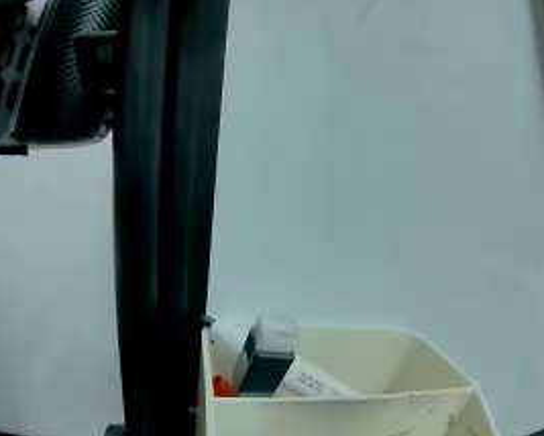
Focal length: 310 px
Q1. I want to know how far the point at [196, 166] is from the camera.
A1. around 11.6 cm

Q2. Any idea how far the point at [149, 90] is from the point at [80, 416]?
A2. around 111.2 cm

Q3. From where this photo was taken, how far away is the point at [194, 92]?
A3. around 11.6 cm

